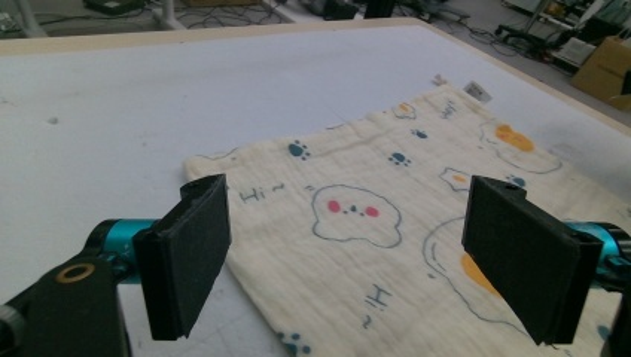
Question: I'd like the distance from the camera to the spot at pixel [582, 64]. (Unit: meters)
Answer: Somewhere near 2.57 meters.

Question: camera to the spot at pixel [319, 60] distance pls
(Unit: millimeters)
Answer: It's about 349 millimeters away.

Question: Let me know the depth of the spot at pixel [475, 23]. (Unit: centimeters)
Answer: 325 centimeters from the camera.

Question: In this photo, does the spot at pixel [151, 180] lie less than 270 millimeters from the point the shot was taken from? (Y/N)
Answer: Y

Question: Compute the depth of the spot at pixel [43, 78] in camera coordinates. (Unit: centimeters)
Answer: 23 centimeters from the camera.

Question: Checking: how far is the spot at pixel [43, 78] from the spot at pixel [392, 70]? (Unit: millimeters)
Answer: Just about 320 millimeters.

